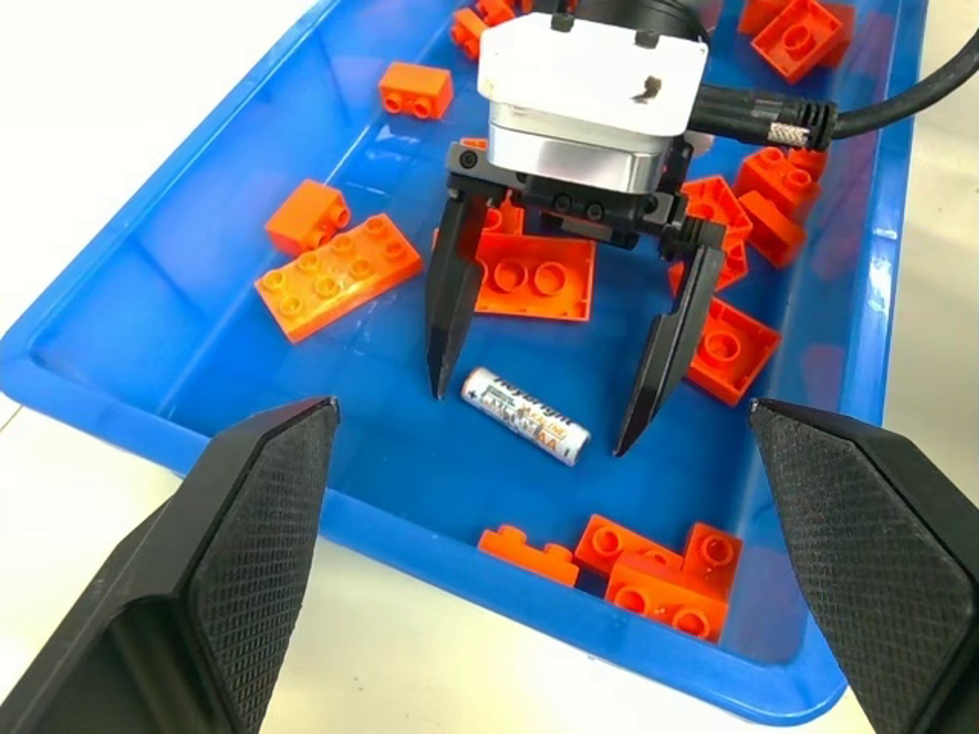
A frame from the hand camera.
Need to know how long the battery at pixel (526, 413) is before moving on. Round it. roughly 5 centimeters
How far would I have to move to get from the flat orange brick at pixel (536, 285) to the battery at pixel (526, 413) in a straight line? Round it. roughly 5 centimeters
